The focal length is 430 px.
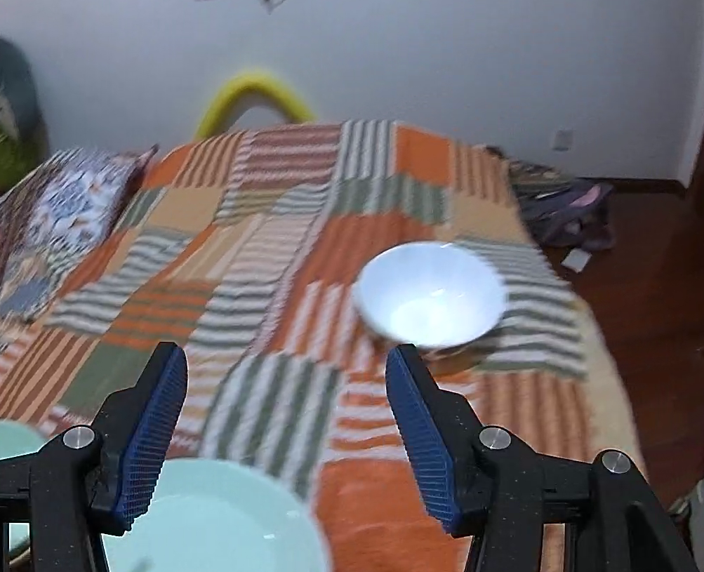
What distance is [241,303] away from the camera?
0.484m

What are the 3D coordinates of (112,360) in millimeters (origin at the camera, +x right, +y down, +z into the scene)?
(-263, 89, 428)

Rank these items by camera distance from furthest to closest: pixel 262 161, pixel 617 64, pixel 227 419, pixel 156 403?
1. pixel 617 64
2. pixel 262 161
3. pixel 227 419
4. pixel 156 403

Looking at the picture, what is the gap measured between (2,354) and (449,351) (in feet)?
1.825

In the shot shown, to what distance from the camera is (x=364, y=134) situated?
0.810 meters

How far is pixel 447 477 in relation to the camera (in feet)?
0.266

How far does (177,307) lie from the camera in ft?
1.596

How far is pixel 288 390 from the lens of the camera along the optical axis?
381mm

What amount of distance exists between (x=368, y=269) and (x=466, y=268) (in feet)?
0.343

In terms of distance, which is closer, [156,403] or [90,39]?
[156,403]

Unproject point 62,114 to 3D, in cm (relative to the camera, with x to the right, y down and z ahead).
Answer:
(-116.6, -69.7, 138.5)

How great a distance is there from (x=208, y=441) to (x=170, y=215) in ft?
1.660

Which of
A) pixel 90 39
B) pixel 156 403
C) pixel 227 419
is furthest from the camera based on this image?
pixel 90 39

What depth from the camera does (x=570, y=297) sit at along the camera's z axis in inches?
18.32

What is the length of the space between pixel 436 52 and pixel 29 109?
156.5cm

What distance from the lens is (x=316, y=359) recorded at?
402 mm

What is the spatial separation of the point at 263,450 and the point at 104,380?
0.207 m

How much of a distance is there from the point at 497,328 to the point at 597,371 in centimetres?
12.5

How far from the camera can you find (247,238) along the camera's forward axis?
613 millimetres

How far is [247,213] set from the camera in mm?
698

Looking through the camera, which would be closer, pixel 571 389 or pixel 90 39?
pixel 571 389

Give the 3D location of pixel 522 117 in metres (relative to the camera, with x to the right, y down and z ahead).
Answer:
(0.712, -0.655, 1.571)

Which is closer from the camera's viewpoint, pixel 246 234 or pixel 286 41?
pixel 246 234
